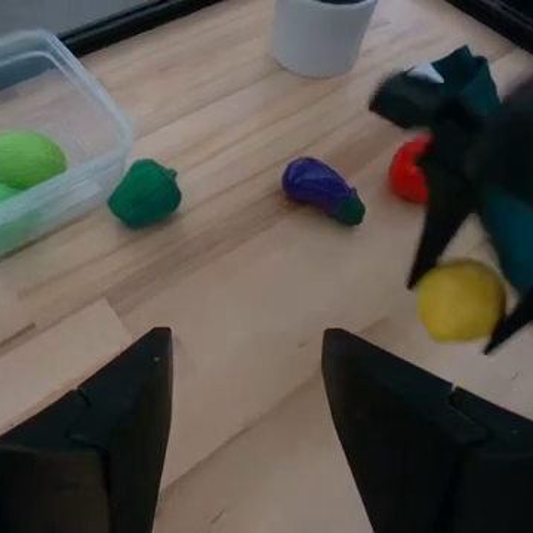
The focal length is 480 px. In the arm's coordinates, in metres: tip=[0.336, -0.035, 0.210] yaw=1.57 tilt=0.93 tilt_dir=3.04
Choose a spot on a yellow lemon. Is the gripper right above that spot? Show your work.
Yellow lemon: at (461, 290)
Going straight down, the gripper lands at: (178, 494)
Gap right in the picture ≈ 0.130 m
Gap up in the picture ≈ 0.078 m
Picture right, in the arm's axes = (cos(yaw), sin(yaw)) = (cos(1.57), sin(1.57)) = (0.001, 1.000)
Picture up, in the arm's axes = (-sin(yaw), cos(yaw)) = (-1.000, 0.001)
Move = gap right × picture right + gap up × picture up = 0.130 × (0.001, 1.000) + 0.078 × (-1.000, 0.001) = (-0.078, 0.130) m
Goal = tip + move = (0.336, -0.035) + (-0.078, 0.130) = (0.258, 0.095) m
Distance to move = √((-0.078)² + 0.130²) = 0.152 m
Lined up (within 0.02 m)? 0.152 ≥ 0.02, so no
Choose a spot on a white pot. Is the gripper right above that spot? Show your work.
White pot: at (319, 30)
Going straight down, the gripper lands at: (178, 494)
Gap right in the picture ≈ 0.117 m
Gap up in the picture ≈ 0.396 m
Picture right, in the arm's axes = (cos(yaw), sin(yaw)) = (cos(1.57), sin(1.57)) = (0.001, 1.000)
Picture up, in the arm's axes = (-sin(yaw), cos(yaw)) = (-1.000, 0.001)
Move = gap right × picture right + gap up × picture up = 0.117 × (0.001, 1.000) + 0.396 × (-1.000, 0.001) = (-0.396, 0.117) m
Goal = tip + move = (0.336, -0.035) + (-0.396, 0.117) = (-0.060, 0.082) m
Distance to move = √((-0.396)² + 0.117²) = 0.413 m
Lined up (within 0.02 m)? 0.413 ≥ 0.02, so no
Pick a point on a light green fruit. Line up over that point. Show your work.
Light green fruit: at (19, 157)
Going straight down, the gripper lands at: (178, 494)
Gap right in the picture ≈ -0.131 m
Gap up in the picture ≈ 0.226 m
Picture right, in the arm's axes = (cos(yaw), sin(yaw)) = (cos(1.57), sin(1.57)) = (0.001, 1.000)
Picture up, in the arm's axes = (-sin(yaw), cos(yaw)) = (-1.000, 0.001)
Move = gap right × picture right + gap up × picture up = -0.131 × (0.001, 1.000) + 0.226 × (-1.000, 0.001) = (-0.226, -0.131) m
Goal = tip + move = (0.336, -0.035) + (-0.226, -0.131) = (0.110, -0.166) m
Distance to move = √((-0.226)² + (-0.131)²) = 0.261 m
Lined up to begin with (within 0.02 m)? 0.261 ≥ 0.02, so no
